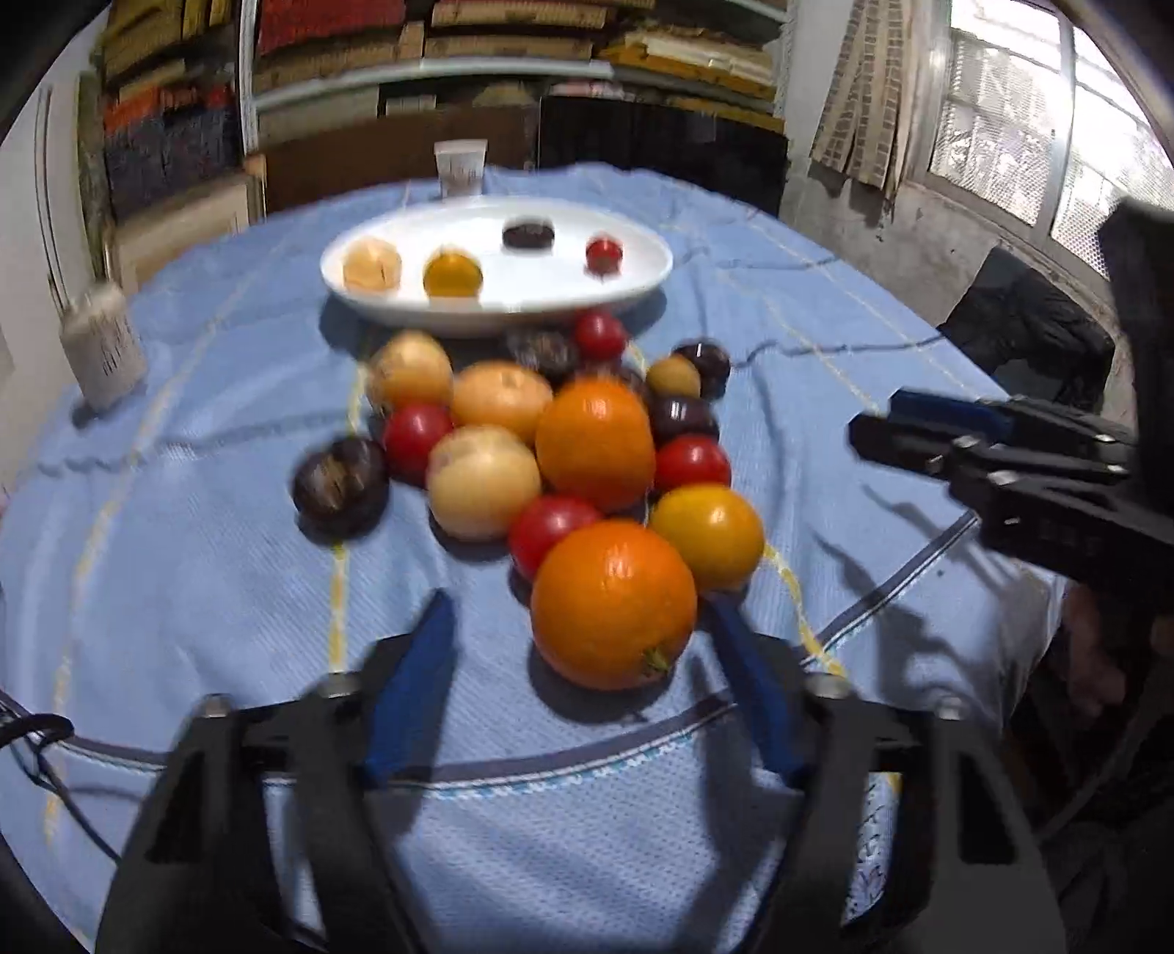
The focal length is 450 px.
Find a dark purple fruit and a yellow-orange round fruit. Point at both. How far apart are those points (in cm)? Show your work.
Dark purple fruit: pixel (706, 356), depth ~ 22.1 cm
Yellow-orange round fruit: pixel (613, 601), depth ~ 10.6 cm
Offset across the image ~ 11.0 cm
Depth offset = 22.1 - 10.6 = 11.5 cm
Straight-line distance = sqrt(offset across the image**2 + depth offset**2) = sqrt(11.0**2 + 11.5**2) = 15.9 cm
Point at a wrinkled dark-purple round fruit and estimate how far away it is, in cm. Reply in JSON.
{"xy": [340, 488], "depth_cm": 14.7}
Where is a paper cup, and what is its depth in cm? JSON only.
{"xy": [458, 157], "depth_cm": 45.9}
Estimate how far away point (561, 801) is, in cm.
9.7
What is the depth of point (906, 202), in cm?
100.3
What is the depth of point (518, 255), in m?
0.341
